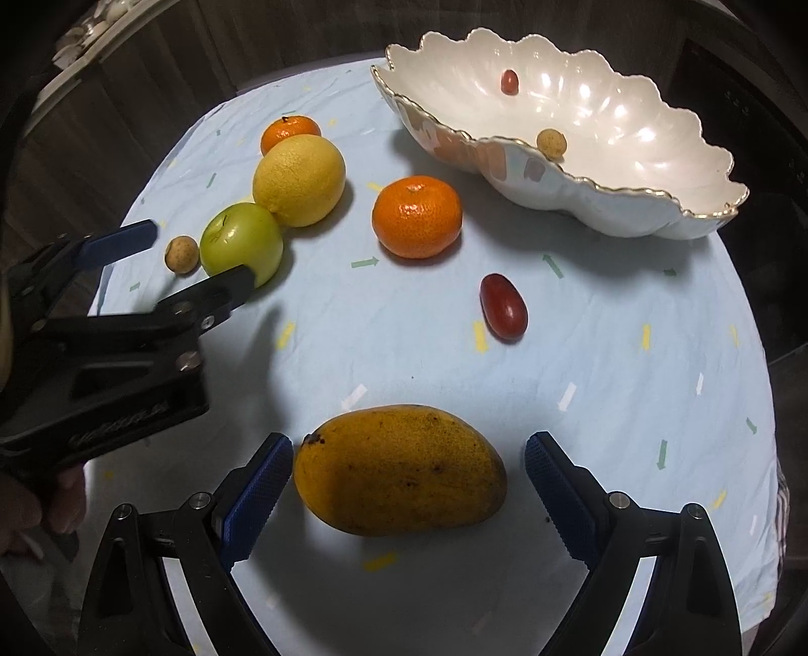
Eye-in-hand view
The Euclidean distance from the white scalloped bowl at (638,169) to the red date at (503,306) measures 8 in.
